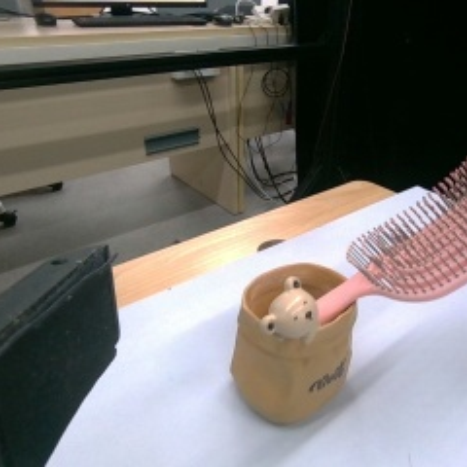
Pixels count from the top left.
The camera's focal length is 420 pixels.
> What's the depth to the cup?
9.7 inches
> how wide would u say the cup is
3.0 inches
